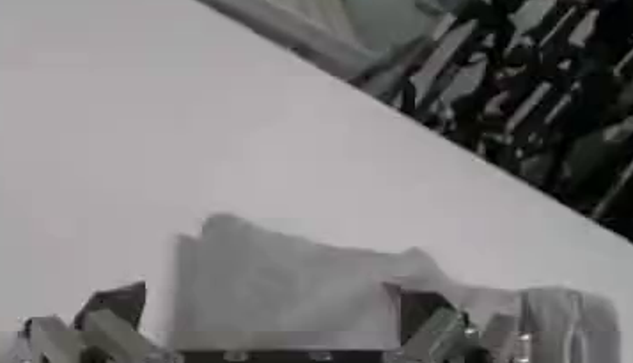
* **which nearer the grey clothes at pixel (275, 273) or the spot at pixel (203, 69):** the grey clothes at pixel (275, 273)
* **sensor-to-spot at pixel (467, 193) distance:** 592 millimeters
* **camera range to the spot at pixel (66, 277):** 235 millimeters
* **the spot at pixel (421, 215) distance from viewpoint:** 493 millimeters
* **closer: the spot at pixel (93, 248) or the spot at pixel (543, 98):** the spot at pixel (93, 248)
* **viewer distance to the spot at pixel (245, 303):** 289 millimeters
